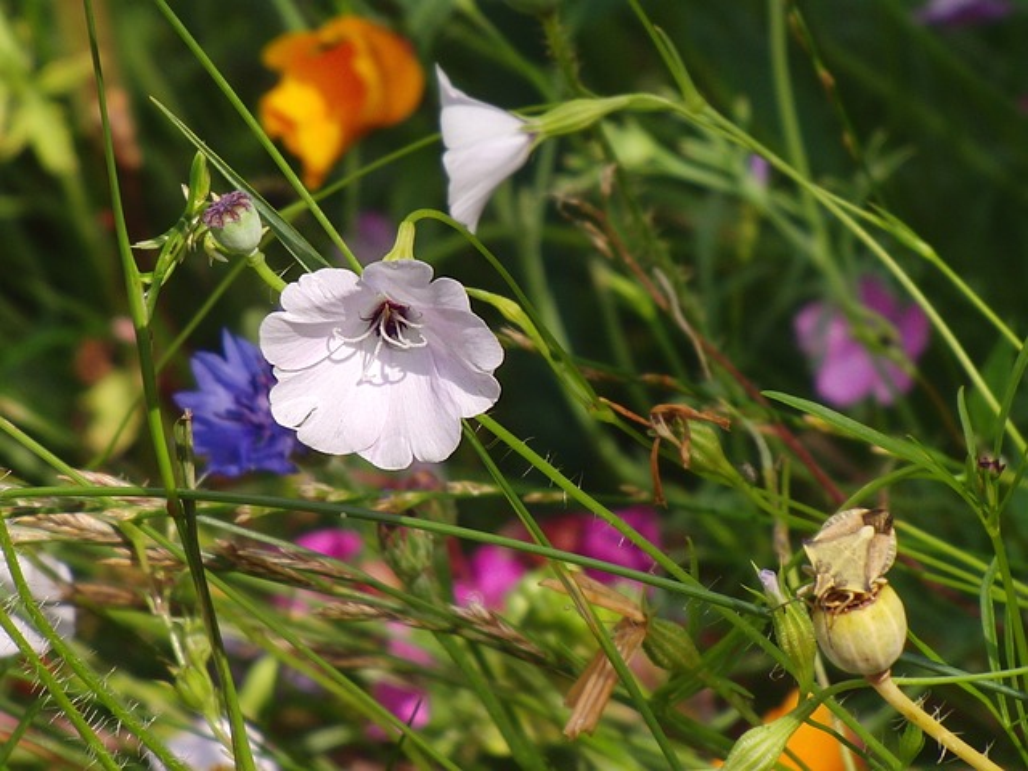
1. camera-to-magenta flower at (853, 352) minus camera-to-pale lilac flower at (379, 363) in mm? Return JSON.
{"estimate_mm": 133}
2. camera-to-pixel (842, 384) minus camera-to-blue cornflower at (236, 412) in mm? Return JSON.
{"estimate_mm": 87}
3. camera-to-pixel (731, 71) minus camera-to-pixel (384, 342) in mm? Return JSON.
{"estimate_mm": 169}
